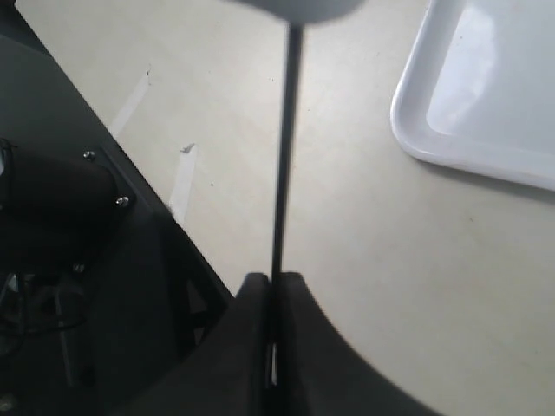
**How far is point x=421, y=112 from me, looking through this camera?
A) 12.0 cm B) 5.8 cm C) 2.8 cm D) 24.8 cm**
D) 24.8 cm

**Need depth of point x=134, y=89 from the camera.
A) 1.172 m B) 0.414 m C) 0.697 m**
B) 0.414 m

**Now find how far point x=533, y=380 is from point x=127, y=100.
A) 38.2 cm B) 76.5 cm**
A) 38.2 cm

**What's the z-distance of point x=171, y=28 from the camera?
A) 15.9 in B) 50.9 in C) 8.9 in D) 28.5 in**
A) 15.9 in

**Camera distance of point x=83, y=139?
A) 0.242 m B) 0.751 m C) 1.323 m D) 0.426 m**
D) 0.426 m

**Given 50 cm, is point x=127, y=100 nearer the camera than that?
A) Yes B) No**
A) Yes

